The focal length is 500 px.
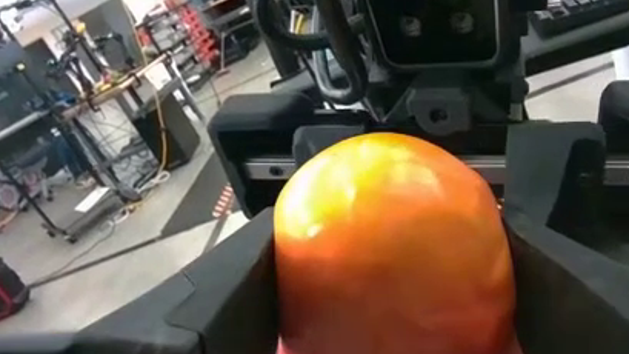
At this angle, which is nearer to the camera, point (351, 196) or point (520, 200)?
point (351, 196)

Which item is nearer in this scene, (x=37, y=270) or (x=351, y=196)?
(x=351, y=196)

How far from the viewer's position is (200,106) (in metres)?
4.95

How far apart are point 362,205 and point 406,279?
1.4cm

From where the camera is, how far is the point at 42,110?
3.74 meters

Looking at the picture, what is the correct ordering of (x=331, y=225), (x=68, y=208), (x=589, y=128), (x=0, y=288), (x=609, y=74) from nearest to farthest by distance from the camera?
(x=331, y=225)
(x=589, y=128)
(x=609, y=74)
(x=0, y=288)
(x=68, y=208)

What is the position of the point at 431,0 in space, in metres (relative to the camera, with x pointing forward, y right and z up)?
(0.158, 0.039, 0.058)

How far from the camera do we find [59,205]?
441.1 centimetres

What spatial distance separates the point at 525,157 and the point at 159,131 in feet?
14.17

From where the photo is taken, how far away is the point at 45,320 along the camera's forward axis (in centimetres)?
304.7

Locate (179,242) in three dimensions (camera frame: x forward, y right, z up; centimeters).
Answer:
(310.1, -81.0, -39.0)

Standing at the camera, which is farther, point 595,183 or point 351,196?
point 595,183

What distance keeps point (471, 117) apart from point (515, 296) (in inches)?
3.90

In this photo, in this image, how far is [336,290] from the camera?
0.276 feet

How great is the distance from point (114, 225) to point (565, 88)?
126.70 inches

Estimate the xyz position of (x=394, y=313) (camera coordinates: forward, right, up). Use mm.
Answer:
(82, 13, -22)

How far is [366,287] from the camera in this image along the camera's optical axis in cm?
8.2

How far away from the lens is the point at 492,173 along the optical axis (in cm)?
17.6

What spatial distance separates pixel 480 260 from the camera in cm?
8.3

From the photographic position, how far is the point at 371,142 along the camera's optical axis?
9.6cm

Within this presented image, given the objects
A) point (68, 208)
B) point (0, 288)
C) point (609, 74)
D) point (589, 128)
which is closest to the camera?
point (589, 128)

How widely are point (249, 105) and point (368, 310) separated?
13.6cm

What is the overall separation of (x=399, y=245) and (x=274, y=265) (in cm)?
2.3
